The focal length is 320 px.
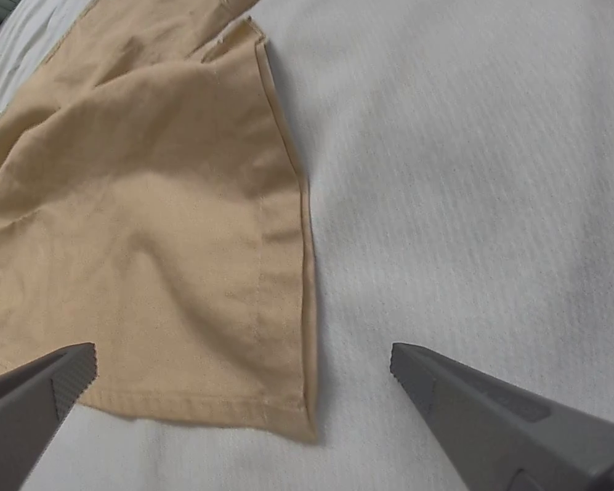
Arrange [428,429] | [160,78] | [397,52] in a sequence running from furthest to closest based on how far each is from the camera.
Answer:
[160,78] → [397,52] → [428,429]

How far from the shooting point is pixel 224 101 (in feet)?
0.459

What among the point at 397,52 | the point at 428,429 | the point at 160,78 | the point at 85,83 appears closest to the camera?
the point at 428,429

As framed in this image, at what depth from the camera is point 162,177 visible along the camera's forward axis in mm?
169

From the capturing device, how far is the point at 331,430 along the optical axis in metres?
0.117

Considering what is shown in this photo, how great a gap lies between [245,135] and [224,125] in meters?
0.013

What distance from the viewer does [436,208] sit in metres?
0.112

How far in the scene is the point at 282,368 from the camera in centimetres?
12.8

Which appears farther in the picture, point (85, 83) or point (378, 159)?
point (85, 83)

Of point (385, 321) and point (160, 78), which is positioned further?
point (160, 78)

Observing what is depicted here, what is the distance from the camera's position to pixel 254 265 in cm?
14.1

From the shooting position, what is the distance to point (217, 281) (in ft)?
0.482

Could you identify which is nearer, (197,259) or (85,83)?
(197,259)

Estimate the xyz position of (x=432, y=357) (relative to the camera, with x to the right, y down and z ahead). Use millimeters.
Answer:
(35, 31, 88)

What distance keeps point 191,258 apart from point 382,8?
0.515 ft

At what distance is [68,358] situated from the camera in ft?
0.235

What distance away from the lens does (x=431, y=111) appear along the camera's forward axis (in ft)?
0.380

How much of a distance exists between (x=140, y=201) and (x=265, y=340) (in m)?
0.111

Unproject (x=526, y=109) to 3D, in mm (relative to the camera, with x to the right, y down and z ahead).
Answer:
(82, -45, 101)

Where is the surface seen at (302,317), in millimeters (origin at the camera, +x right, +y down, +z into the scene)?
(-1, 29, 128)

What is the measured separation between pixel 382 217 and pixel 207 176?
0.090 meters

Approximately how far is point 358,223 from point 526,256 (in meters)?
0.060

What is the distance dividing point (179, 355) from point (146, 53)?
0.700 ft
